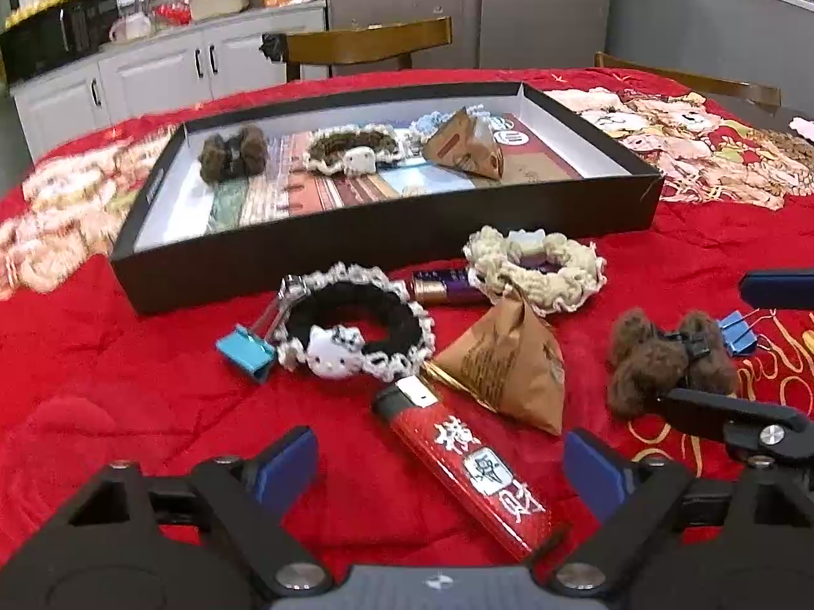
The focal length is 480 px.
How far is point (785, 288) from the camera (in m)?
0.16
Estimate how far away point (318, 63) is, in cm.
98.2
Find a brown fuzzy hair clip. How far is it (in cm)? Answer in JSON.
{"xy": [652, 362], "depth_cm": 16.9}
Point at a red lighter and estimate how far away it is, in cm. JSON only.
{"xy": [479, 479], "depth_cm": 15.0}
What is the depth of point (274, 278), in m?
0.23
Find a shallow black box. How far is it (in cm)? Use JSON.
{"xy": [193, 270], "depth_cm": 21.5}
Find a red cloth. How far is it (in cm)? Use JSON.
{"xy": [60, 384], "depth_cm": 18.5}
